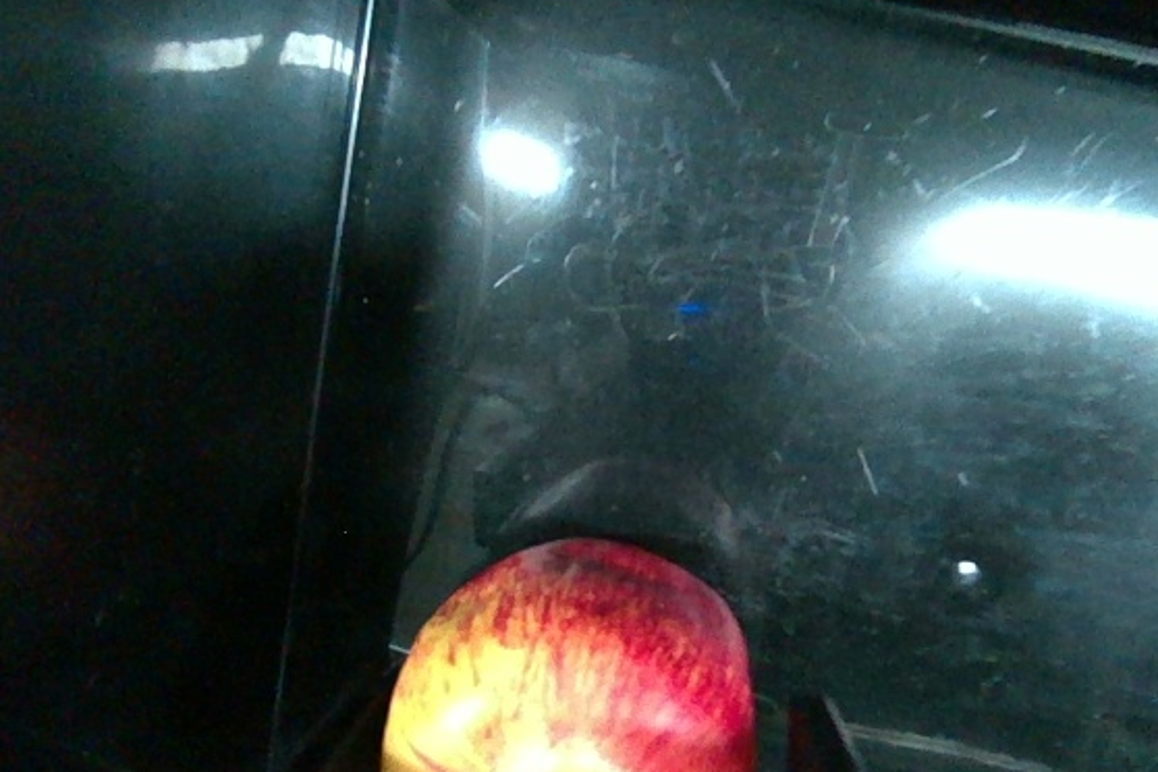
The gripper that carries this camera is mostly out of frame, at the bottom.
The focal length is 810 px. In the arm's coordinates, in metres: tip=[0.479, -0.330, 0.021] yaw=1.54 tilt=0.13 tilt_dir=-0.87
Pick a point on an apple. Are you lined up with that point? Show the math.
Apple: at (569, 739)
Spot straight below the gripper: (587, 750)
Offset right in the picture ≈ 0.005 m, after correcting for the viewing angle (in raw pixels, the point is left of the landing spot)
Offset up in the picture ≈ 0.027 m
Picture right, in the arm's axes = (cos(yaw), sin(yaw)) = (cos(1.54), sin(1.54)) = (0.031, 1.000)
Picture up, in the arm's axes = (-sin(yaw), cos(yaw)) = (-1.000, 0.031)
Move = offset right * picture right + offset up * picture up = 0.005 * (0.031, 1.000) + 0.027 * (-1.000, 0.031) = (-0.027, 0.006) m
New position = tip + move = (0.479, -0.330) + (-0.027, 0.006) = (0.452, -0.324) m
Distance to move = sqrt((-0.027)^2 + 0.006^2) = 0.028 m
Lined up (within 0.02 m)? 0.028 >= 0.02, so no
